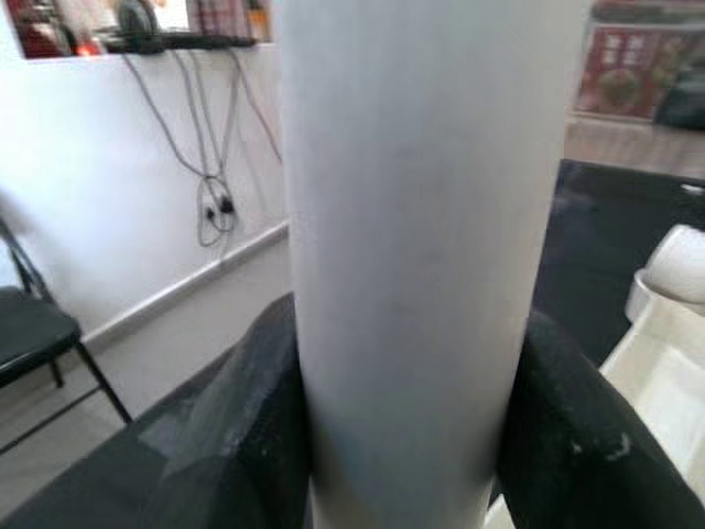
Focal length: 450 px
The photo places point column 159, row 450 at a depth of 246 mm.
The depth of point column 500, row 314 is 59 mm.
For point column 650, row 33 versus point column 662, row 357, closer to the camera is point column 662, row 357.
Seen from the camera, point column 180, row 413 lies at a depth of 268 mm.
